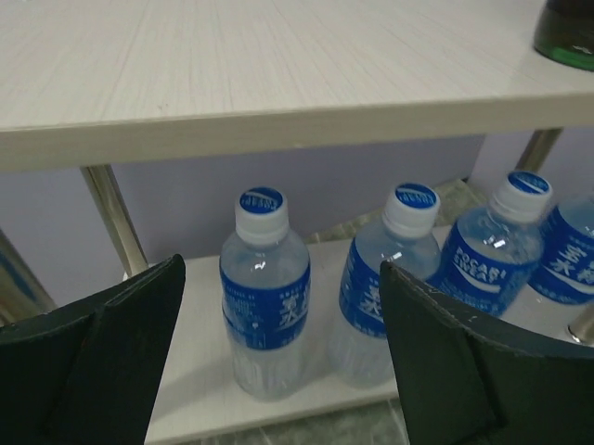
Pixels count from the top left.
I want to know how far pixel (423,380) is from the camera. 9.8 cm
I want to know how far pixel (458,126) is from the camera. 14.5 cm
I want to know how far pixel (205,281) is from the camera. 42.0 cm
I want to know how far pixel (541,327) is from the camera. 32.9 cm
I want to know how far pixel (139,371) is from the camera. 10.8 cm
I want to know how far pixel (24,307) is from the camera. 18.0 cm
